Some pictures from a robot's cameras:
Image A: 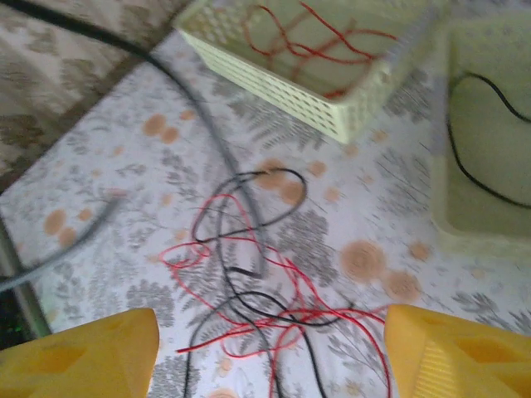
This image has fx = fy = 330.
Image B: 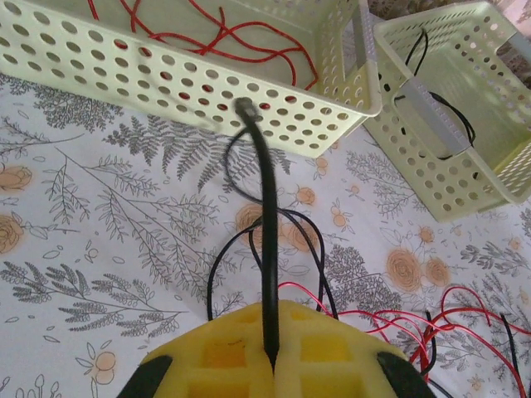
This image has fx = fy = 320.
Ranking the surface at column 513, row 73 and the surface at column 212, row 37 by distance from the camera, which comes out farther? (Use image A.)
the surface at column 212, row 37
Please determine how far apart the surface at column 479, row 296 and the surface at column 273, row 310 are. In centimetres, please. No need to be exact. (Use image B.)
34 centimeters
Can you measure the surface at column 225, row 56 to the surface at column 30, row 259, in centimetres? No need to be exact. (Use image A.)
39 centimeters
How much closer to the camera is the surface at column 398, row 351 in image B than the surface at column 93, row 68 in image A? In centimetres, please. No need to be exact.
52 centimeters
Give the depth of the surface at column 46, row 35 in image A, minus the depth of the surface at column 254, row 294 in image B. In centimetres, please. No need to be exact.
27 centimeters
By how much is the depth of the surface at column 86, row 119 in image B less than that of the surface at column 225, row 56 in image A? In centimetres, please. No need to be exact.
14 centimeters
